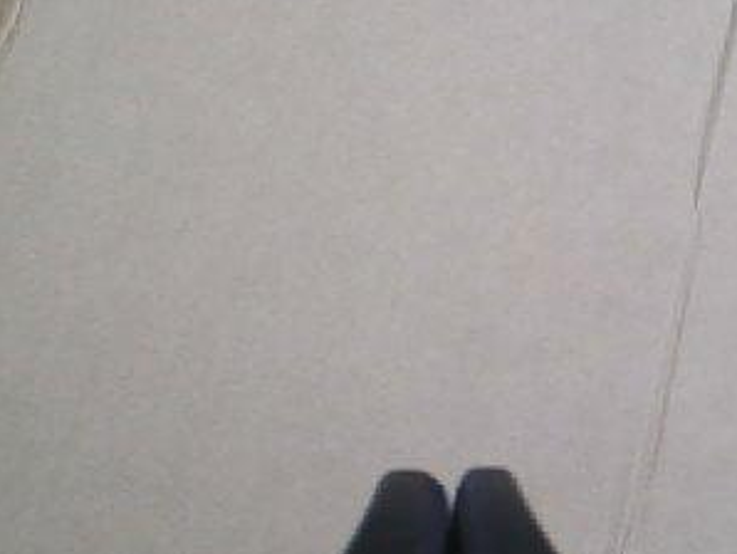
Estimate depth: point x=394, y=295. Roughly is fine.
about 12 inches
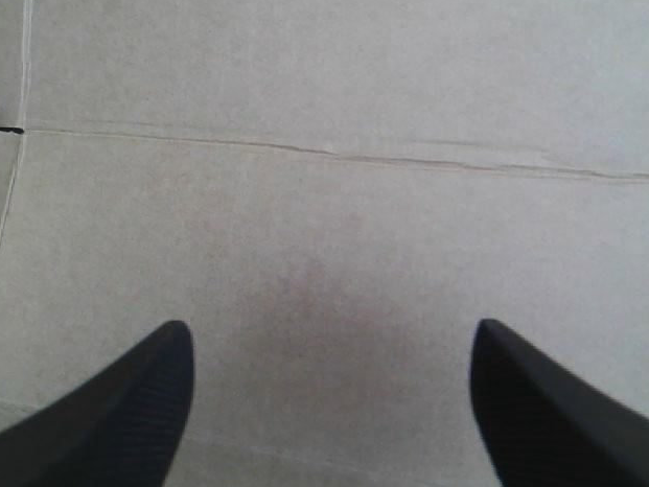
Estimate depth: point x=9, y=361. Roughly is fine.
about 8 inches
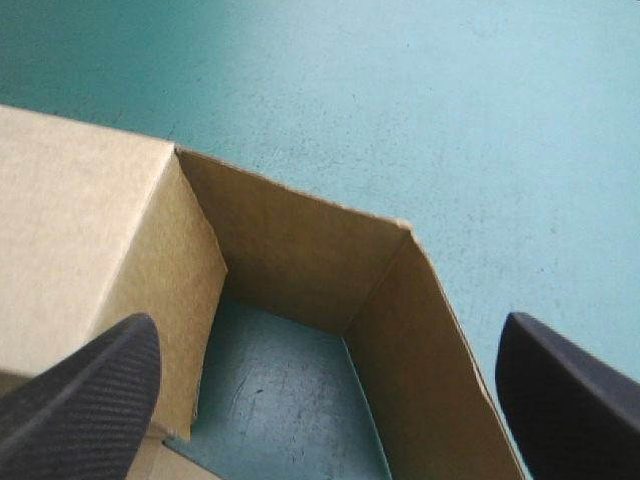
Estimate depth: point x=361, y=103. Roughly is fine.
about 18 inches
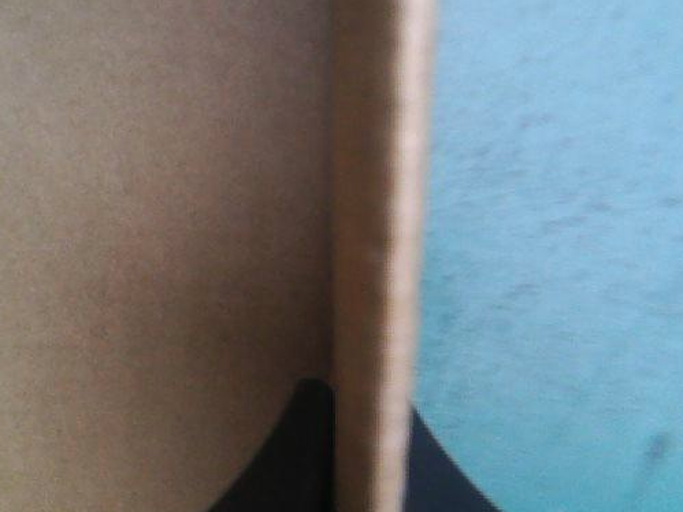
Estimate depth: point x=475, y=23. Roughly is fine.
about 7 inches
